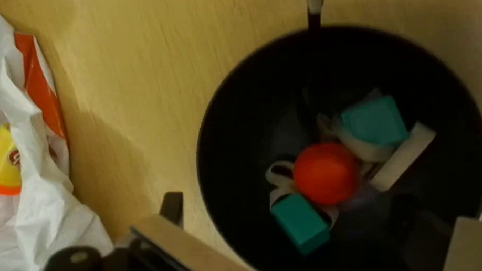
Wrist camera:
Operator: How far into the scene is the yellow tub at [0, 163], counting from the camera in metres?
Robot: It's 0.35 m away.
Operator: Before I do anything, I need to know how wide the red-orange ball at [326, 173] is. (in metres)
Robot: Roughly 0.05 m.
